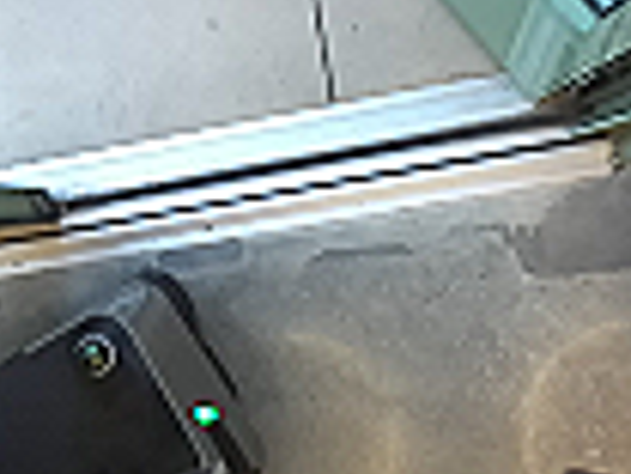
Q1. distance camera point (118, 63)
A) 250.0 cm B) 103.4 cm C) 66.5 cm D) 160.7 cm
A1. B

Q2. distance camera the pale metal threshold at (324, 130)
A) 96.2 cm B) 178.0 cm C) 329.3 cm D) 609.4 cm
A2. A

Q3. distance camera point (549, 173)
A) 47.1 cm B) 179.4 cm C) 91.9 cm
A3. C

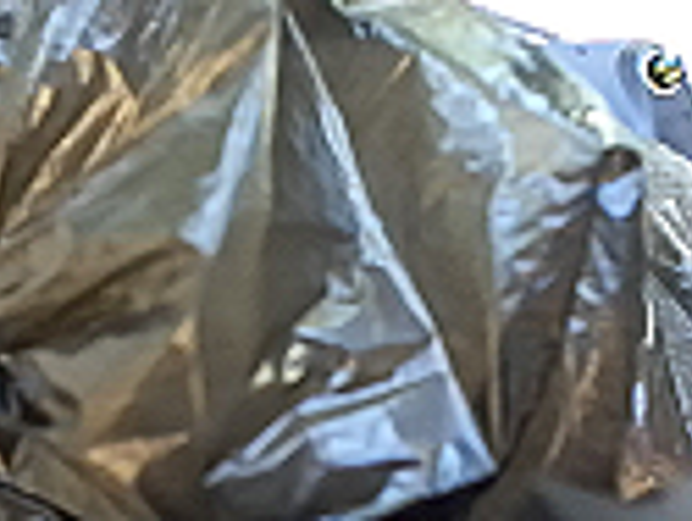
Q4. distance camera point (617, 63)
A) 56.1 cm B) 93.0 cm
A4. A

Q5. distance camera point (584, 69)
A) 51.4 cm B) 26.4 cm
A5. A

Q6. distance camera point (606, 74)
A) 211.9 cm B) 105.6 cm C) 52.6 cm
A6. C

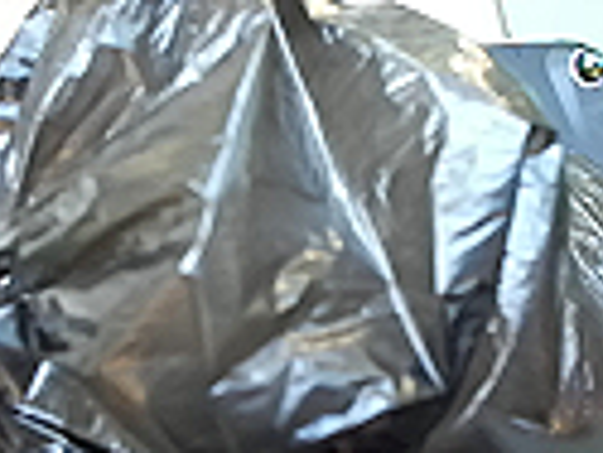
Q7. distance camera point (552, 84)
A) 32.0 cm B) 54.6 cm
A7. B

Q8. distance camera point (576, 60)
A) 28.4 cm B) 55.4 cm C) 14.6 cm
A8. B

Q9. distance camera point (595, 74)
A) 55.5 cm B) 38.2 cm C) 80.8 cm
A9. A

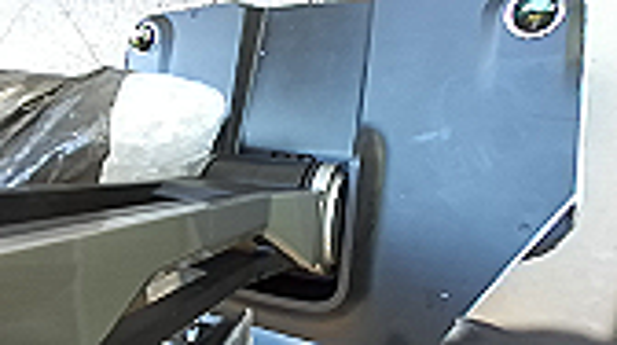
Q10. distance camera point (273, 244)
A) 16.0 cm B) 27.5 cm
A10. B

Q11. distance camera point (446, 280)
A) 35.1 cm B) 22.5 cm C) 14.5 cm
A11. A

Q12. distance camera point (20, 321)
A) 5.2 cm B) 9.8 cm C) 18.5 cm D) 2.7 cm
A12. B

